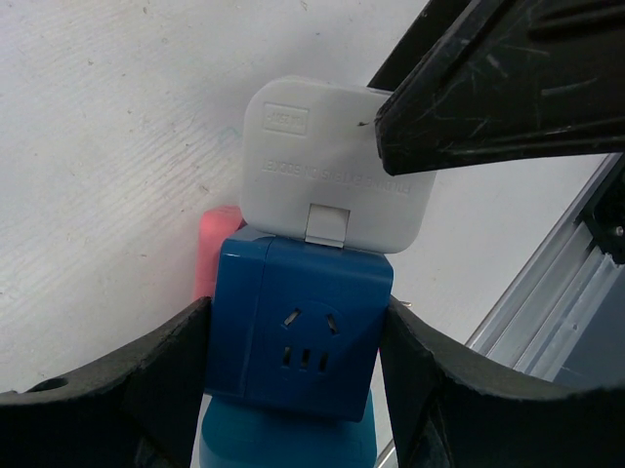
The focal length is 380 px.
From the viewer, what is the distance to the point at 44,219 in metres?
0.19

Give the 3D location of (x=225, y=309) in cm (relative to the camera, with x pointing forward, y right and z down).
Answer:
(12.7, -3.1, 2.4)

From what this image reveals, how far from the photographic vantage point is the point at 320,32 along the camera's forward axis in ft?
0.85

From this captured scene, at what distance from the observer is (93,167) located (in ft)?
0.65

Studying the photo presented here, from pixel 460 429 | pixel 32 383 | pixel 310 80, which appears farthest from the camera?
pixel 32 383

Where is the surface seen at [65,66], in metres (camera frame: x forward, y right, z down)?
(0.196, -0.132, -0.089)

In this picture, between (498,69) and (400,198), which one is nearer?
(498,69)

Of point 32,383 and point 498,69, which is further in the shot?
point 32,383

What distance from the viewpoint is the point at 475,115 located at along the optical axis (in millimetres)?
74

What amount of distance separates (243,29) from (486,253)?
24.3 centimetres

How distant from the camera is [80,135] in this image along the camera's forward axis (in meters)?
0.20

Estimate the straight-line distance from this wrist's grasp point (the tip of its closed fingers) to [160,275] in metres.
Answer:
0.10

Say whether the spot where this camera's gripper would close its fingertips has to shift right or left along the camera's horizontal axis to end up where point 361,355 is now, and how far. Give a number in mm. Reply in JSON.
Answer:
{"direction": "right", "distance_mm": 23}

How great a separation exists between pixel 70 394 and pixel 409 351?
75 millimetres

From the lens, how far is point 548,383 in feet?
0.23

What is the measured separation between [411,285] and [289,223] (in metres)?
0.16

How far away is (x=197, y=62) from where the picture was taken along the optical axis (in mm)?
223

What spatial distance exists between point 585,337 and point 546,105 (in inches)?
14.25

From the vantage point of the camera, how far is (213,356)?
0.13 metres

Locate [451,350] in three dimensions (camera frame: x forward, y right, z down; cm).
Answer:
(9.0, 3.2, 2.7)

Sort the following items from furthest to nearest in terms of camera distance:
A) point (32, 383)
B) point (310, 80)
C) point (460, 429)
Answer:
point (32, 383), point (310, 80), point (460, 429)

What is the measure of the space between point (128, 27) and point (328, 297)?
19.4cm

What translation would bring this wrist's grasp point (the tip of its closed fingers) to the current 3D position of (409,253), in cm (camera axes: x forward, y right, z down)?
(12.9, 7.4, -1.3)

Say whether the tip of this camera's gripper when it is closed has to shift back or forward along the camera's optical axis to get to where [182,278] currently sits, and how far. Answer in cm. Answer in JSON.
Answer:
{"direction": "forward", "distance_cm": 6.5}

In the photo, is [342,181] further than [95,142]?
No

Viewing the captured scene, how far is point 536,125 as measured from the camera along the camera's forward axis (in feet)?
0.24

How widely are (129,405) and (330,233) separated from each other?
8.2cm
